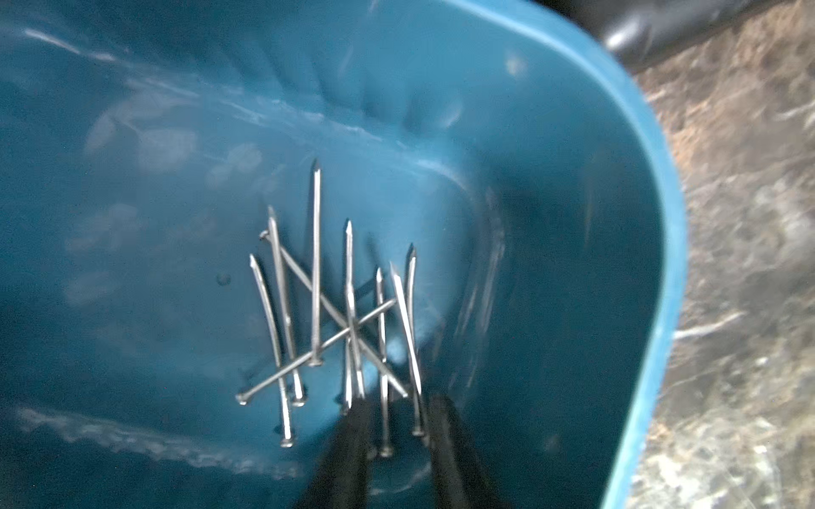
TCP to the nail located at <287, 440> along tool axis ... 1 cm
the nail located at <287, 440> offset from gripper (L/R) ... 5 cm left
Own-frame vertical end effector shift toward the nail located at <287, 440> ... down
